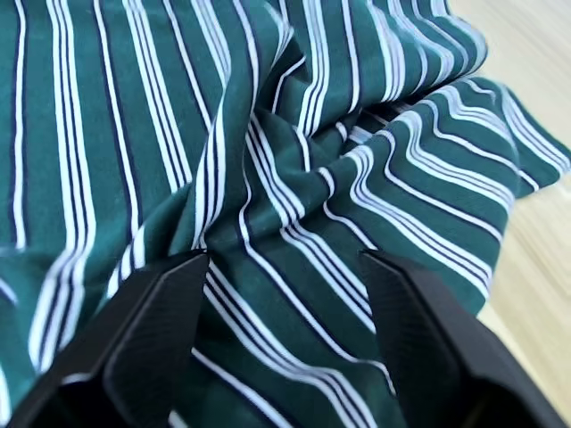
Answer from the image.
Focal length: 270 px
Looking through the camera, the spot at (121, 105) is about 120 millimeters away.
Of the pair the spot at (256, 179) and the spot at (337, 59), the one farther out is the spot at (337, 59).
Relative to the camera, the spot at (289, 221) sits at a depth of 107 millimeters.
Weighing the spot at (146, 159) against the spot at (425, 329) for camera distance, the nearer is the spot at (425, 329).
distance from the spot at (256, 179) to the spot at (121, 105) is roughly 70 millimeters
